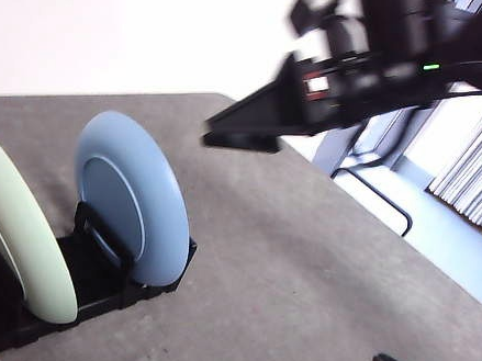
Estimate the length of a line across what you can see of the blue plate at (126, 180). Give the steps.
Actual span ≈ 17.7 cm
Edges: (88, 124), (182, 268)
Span in the image = √((182 - 88)² + (268 - 124)²) = 172 px
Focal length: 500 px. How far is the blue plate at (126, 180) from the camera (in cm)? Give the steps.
Depth = focal length · actual span / span in the image = 500 · 17.7 / 172 = 51.5 cm
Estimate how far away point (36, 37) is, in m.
0.804
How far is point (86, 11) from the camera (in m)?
0.828
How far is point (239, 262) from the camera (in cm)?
73.8
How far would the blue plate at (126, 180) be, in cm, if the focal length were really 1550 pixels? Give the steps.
Depth = focal length · actual span / span in the image = 1550 · 17.7 / 172 = 159.5 cm
